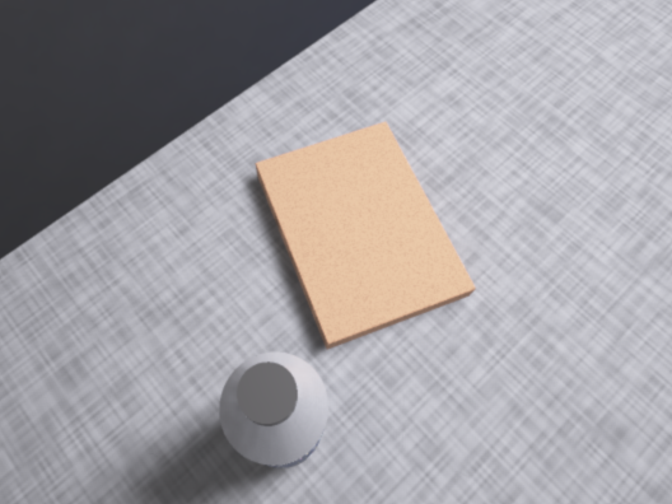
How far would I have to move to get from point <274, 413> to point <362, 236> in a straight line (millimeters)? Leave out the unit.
243
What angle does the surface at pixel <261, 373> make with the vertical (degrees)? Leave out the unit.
90
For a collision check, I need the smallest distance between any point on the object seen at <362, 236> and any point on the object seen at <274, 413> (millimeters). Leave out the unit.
40
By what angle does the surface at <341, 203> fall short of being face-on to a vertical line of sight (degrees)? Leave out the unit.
0
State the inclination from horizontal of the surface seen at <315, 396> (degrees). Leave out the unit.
62
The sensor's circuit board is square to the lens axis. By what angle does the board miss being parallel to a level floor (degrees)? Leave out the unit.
24
